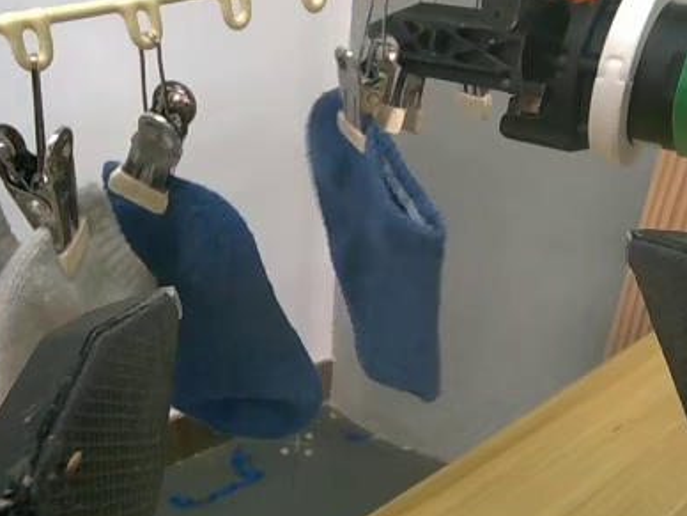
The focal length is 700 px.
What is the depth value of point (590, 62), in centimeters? 22.2 cm
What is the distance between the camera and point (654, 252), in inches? 3.8 in
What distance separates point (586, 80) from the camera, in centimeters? 22.3 cm
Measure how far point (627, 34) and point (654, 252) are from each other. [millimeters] 143 mm
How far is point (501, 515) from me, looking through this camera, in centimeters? 38.8 cm
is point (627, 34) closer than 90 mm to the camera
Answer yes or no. No
